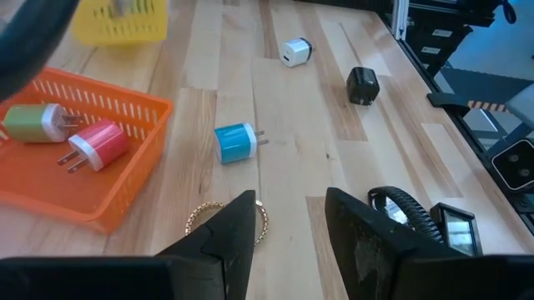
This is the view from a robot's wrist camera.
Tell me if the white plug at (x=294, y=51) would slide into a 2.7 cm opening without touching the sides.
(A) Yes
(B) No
(B) No
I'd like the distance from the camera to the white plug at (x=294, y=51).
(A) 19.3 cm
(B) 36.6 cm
(B) 36.6 cm
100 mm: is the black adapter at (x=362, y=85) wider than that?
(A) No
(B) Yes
(A) No
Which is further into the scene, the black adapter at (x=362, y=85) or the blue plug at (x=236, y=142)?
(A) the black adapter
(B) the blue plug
(A) the black adapter
